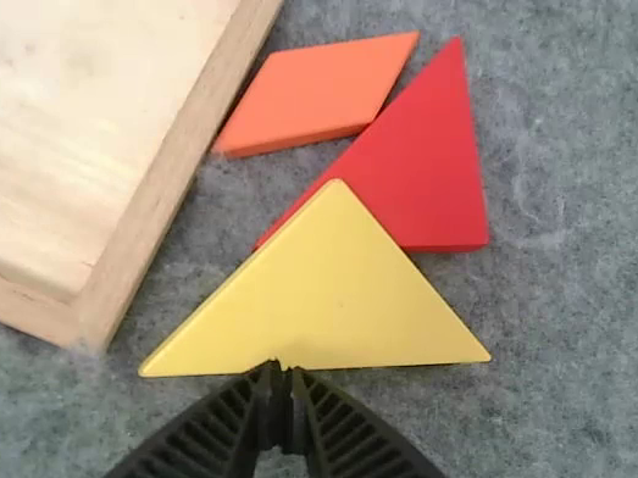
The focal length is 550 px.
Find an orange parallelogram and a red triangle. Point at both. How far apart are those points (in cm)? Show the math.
Orange parallelogram: pixel (316, 92), depth ≈ 15.6 cm
Red triangle: pixel (417, 165), depth ≈ 16.0 cm
Difference in the image plane ≈ 3.5 cm
Depth difference = 16.0 − 15.6 = 0.4 cm
Distance = √(difference in the image plane² + depth difference²) = √(3.5² + 0.4²) = 3.5 cm
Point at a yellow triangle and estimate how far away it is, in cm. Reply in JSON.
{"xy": [320, 294], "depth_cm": 14.0}
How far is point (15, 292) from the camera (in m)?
0.125
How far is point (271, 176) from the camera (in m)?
0.158
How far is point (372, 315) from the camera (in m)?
0.145
